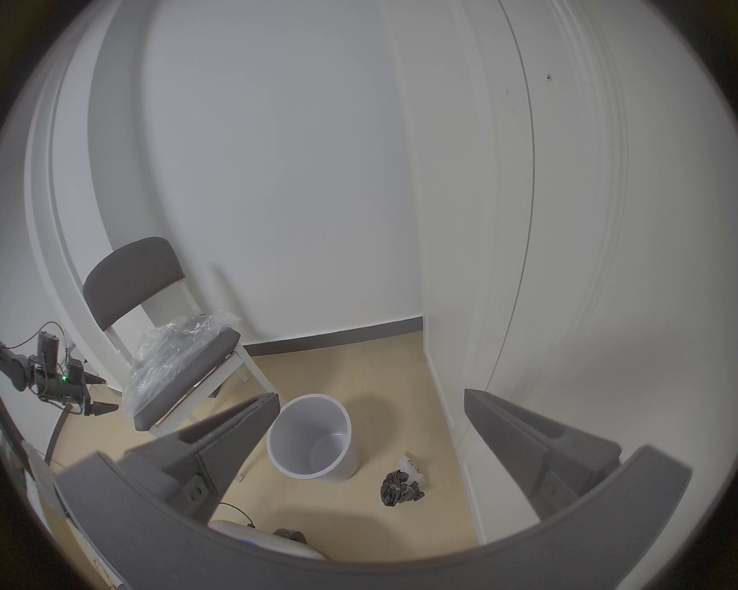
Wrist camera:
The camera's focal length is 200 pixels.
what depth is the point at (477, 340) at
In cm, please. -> about 27.2 centimetres
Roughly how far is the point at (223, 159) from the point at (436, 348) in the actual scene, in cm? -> about 97.3 centimetres
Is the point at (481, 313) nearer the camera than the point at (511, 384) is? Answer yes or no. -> no
